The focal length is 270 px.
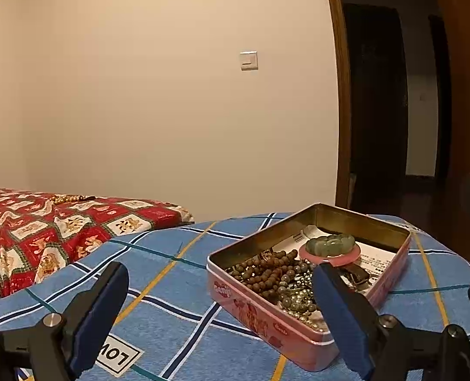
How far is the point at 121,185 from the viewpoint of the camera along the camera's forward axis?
1.660m

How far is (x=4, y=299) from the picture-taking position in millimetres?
194

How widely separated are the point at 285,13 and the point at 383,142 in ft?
6.985

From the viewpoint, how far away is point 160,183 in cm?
158.6

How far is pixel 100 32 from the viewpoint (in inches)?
53.93

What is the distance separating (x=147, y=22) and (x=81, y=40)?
55.7 cm

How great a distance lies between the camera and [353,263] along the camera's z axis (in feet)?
0.909

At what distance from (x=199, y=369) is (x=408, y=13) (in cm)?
363.9

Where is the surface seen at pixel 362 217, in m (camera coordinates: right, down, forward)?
(0.171, 0.036, 0.326)

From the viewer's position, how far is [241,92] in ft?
4.353

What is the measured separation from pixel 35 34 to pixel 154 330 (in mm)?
2474

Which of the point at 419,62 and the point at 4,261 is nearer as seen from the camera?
the point at 4,261

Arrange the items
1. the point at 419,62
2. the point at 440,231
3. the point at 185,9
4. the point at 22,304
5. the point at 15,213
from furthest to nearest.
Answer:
the point at 419,62, the point at 440,231, the point at 185,9, the point at 15,213, the point at 22,304

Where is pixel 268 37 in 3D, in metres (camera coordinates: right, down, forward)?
(0.181, -0.788, 1.204)

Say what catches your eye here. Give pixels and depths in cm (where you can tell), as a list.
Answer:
- blue plaid cloth [199,371]: 17.5 cm
- pink tin [307,291]

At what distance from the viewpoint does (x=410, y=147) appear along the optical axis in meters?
2.629

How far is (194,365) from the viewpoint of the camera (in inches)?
7.15

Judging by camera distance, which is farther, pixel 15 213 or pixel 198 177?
pixel 198 177
